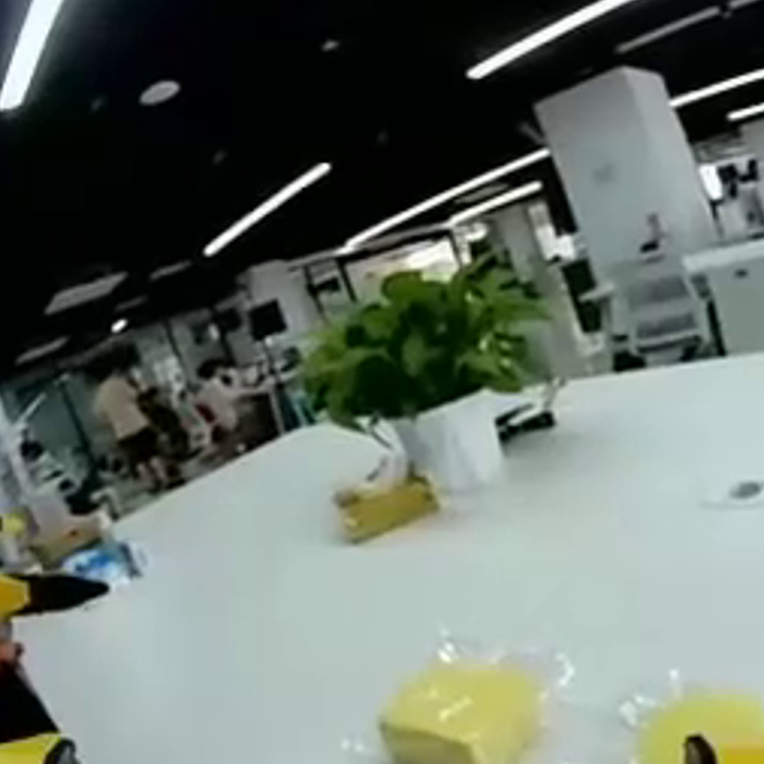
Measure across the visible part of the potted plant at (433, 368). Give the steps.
Actual size ≈ 28.3 cm
Opposite edges: (394, 427), (499, 269)
Size in pixels = √((499 − 394)² + (427 − 269)²) = 190 px
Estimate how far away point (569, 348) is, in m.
5.020
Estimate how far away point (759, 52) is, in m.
4.368
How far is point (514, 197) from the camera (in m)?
5.373
